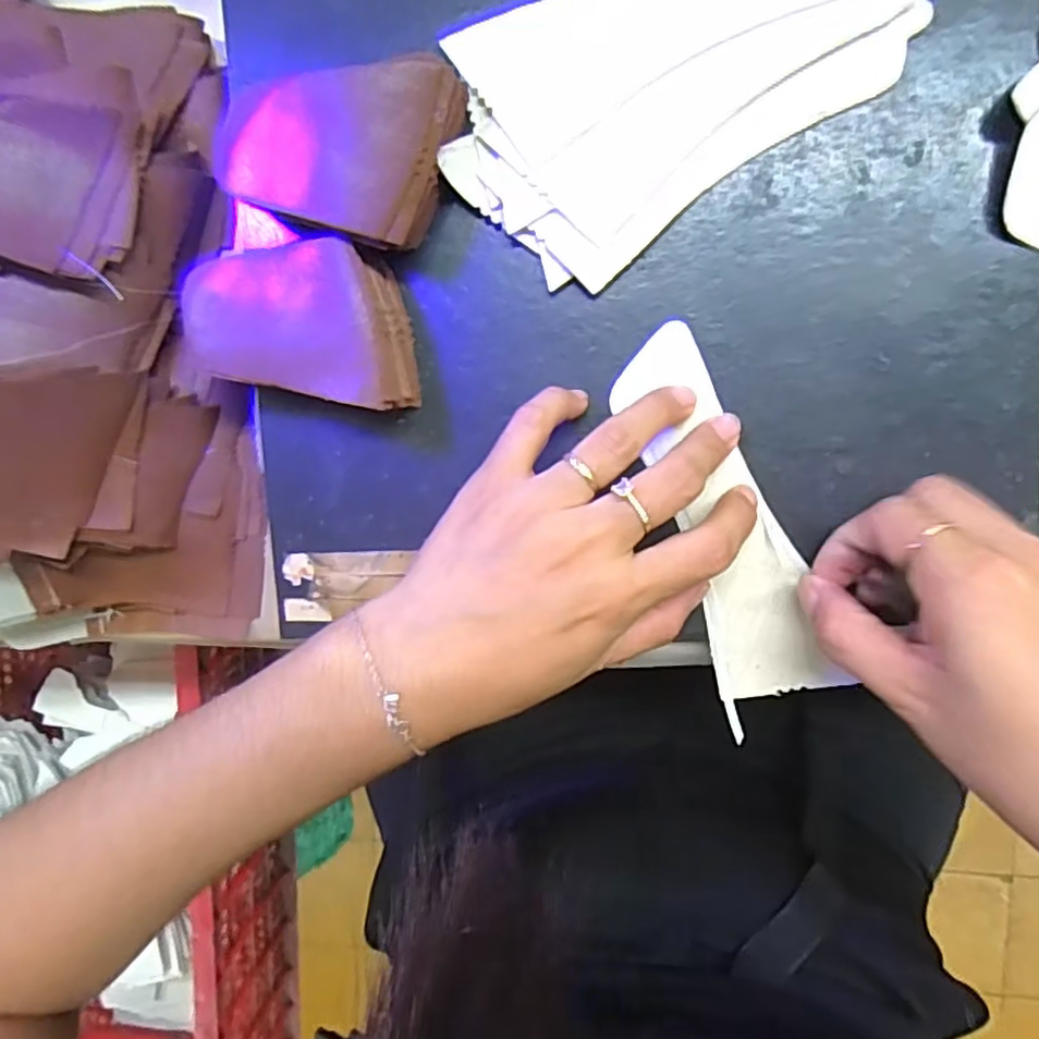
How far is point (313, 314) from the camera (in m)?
0.26
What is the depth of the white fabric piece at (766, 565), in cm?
26.7
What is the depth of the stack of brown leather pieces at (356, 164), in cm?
25.6
